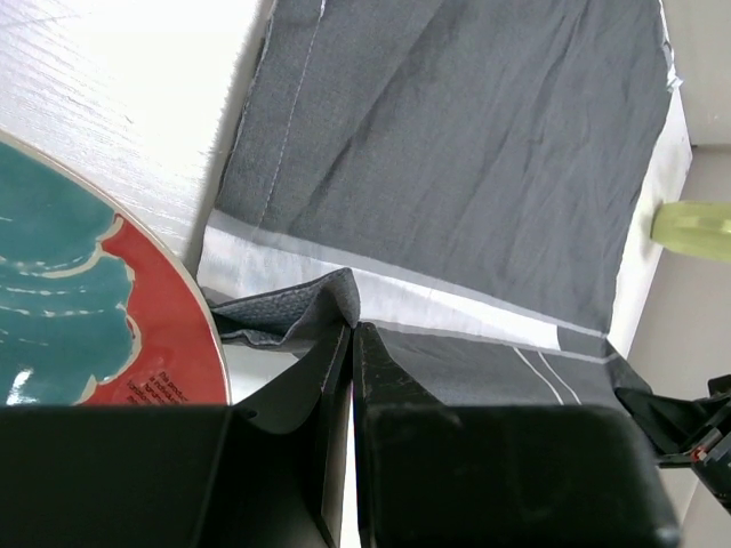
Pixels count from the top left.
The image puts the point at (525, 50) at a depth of 26.8 cm.
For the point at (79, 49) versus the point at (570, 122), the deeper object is the point at (570, 122).
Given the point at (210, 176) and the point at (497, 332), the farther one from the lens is the point at (497, 332).
